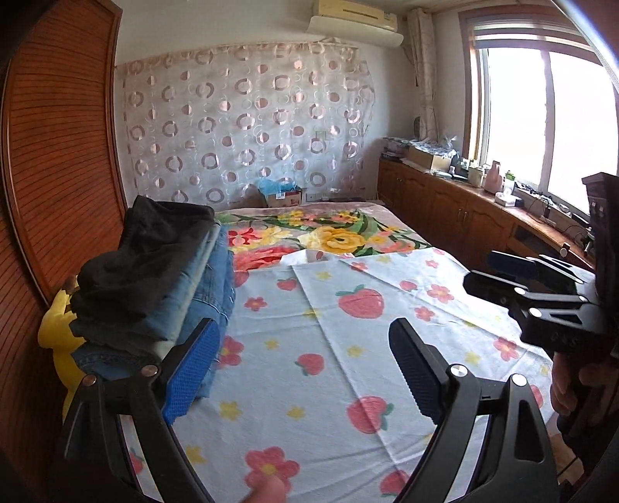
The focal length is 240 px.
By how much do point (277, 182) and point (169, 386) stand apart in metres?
2.07

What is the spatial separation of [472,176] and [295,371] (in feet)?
6.20

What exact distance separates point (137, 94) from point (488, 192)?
9.280 feet

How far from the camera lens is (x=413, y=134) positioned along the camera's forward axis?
2.00m

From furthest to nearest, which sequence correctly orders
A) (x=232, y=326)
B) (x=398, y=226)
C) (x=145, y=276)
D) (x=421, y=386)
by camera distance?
(x=398, y=226)
(x=232, y=326)
(x=145, y=276)
(x=421, y=386)

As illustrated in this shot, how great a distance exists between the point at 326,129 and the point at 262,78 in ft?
2.37

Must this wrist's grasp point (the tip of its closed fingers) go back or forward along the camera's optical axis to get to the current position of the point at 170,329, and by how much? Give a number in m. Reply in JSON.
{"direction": "forward", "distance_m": 0.060}

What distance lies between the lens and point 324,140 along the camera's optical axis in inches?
74.96

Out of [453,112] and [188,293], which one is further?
[453,112]

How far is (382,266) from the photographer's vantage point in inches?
18.19

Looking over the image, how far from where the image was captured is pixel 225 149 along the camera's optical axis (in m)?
1.76

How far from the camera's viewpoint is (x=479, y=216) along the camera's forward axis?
1176 millimetres

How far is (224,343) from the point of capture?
0.989ft

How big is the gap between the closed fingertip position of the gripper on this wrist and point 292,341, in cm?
19.3

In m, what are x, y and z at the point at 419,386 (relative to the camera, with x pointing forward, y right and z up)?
(0.073, 0.043, -0.047)

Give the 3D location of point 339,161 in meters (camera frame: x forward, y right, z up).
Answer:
(2.022, 0.325, 0.907)

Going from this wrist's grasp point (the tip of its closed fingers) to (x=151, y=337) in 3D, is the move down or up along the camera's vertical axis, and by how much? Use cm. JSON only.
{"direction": "down", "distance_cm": 3.4}

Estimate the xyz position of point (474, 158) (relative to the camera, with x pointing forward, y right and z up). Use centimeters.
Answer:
(149.4, 143.2, 86.8)

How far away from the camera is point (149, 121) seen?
142.2 centimetres

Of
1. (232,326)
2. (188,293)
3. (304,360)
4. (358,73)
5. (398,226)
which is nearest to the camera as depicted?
(188,293)

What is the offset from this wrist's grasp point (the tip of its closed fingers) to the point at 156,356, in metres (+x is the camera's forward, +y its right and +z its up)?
(0.055, -0.142, -0.057)

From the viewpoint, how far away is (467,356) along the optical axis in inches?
10.41

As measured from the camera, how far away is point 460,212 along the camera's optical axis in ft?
4.38

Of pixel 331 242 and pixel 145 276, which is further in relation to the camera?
pixel 331 242

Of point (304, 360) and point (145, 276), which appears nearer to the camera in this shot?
point (145, 276)

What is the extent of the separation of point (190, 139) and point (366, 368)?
6.683ft

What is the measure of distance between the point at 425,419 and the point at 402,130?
8.139 ft
